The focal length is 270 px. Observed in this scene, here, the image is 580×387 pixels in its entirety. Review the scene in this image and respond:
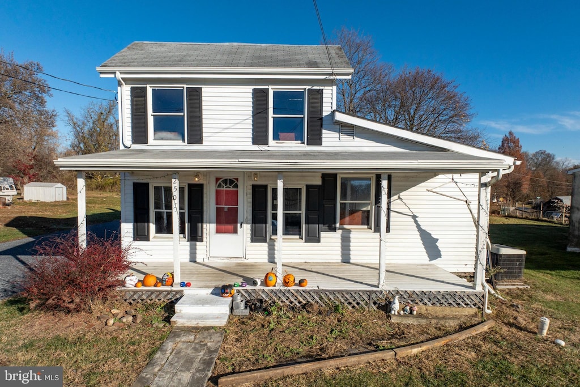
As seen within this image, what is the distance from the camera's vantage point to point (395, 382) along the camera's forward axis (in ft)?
10.7

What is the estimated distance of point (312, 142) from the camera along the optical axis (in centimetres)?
661

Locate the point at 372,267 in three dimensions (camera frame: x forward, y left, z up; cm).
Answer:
(642, -198, -178)

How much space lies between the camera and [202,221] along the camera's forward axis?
6.57 meters

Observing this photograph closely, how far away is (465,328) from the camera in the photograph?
4566mm

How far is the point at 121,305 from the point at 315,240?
419 centimetres

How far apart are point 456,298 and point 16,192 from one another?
1107 inches

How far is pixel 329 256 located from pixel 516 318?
12.2ft

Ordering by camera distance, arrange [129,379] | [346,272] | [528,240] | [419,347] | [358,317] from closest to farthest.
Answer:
1. [129,379]
2. [419,347]
3. [358,317]
4. [346,272]
5. [528,240]

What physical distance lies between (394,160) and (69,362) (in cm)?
570

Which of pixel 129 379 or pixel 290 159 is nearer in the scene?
pixel 129 379

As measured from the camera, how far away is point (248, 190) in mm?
6641

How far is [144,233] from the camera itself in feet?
21.3

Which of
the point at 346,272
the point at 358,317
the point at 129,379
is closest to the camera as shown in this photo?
the point at 129,379

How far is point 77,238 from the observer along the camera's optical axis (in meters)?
5.19

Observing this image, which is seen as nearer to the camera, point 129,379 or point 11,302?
point 129,379

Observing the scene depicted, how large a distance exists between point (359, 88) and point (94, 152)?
28560 mm

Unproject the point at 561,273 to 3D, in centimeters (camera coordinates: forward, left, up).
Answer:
(780, -790, -234)

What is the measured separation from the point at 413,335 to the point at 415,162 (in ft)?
9.65

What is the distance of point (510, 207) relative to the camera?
75.3 feet

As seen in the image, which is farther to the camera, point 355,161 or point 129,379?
point 355,161

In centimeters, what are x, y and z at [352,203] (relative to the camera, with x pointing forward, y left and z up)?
(679, -157, -26)

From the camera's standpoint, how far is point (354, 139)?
658cm
